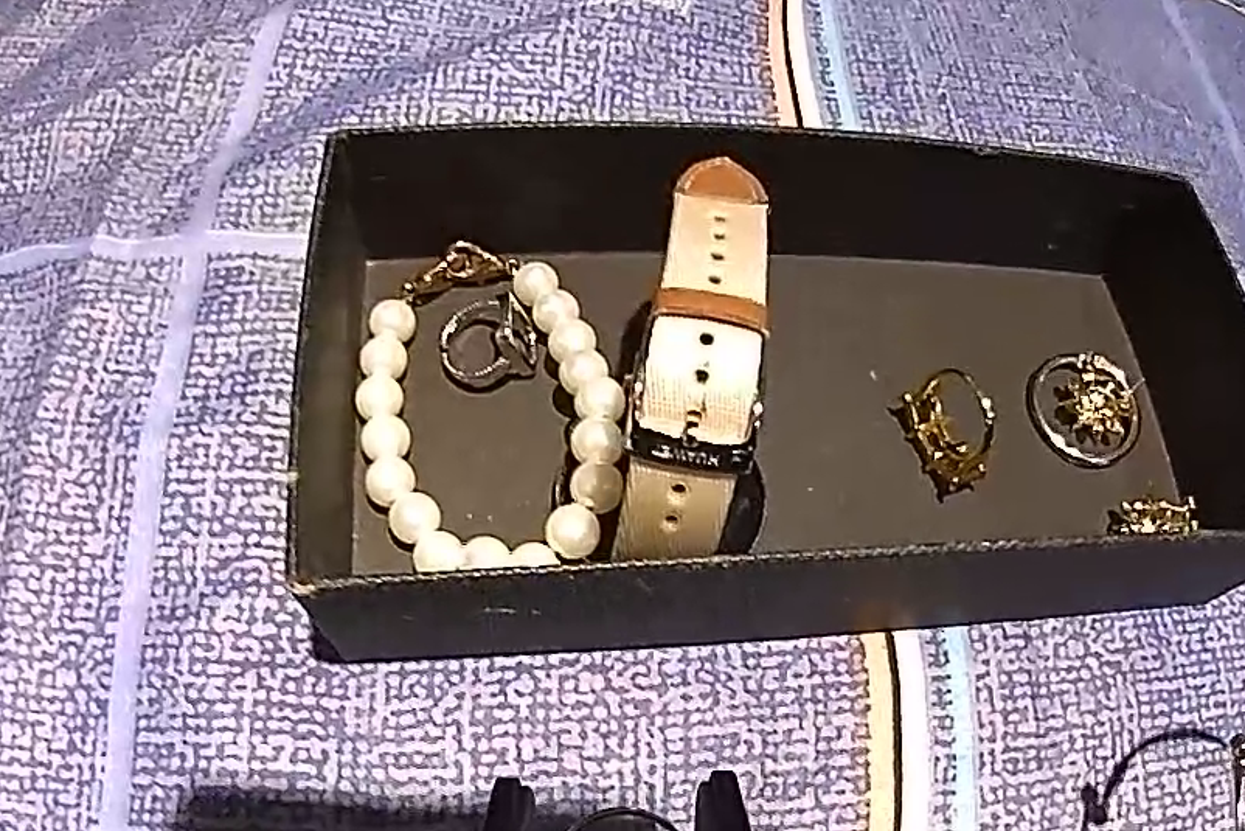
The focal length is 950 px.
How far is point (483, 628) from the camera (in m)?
0.160
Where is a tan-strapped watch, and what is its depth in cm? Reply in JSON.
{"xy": [694, 389], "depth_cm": 13.8}
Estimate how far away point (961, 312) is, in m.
0.217
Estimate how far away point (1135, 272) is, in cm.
21.4
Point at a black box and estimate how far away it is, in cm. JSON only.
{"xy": [910, 255], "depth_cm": 21.9}
